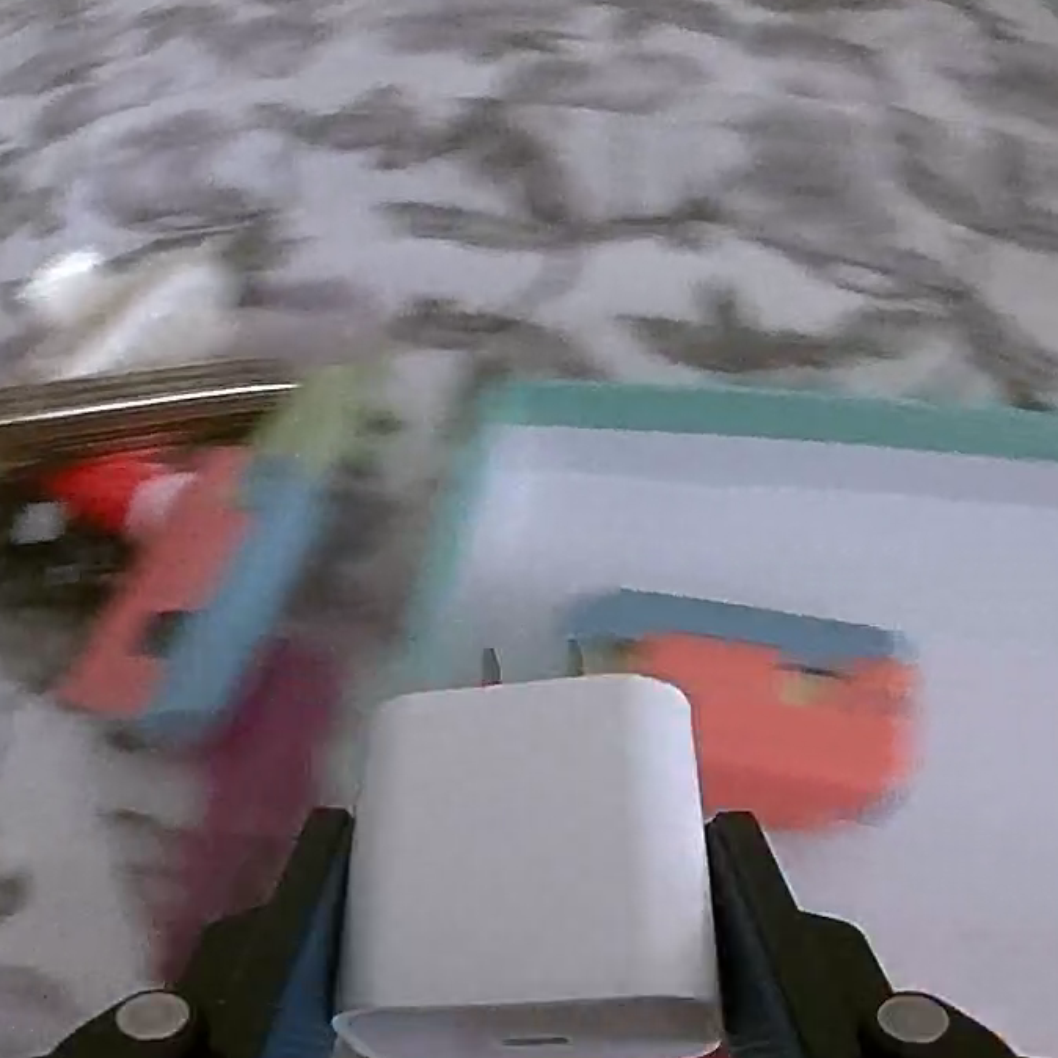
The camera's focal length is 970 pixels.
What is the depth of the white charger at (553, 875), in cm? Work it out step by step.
Actual size ≈ 3.9 cm
Edges: (349, 890), (706, 865)
Size in pixels = √((706 - 349)² + (890 - 865)²) = 358 px
Depth = focal length × actual size / size in pixels = 970 × 3.9 / 358 = 10.6 cm
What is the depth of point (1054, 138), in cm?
26.8
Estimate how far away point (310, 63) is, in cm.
32.9
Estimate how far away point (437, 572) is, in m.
0.18
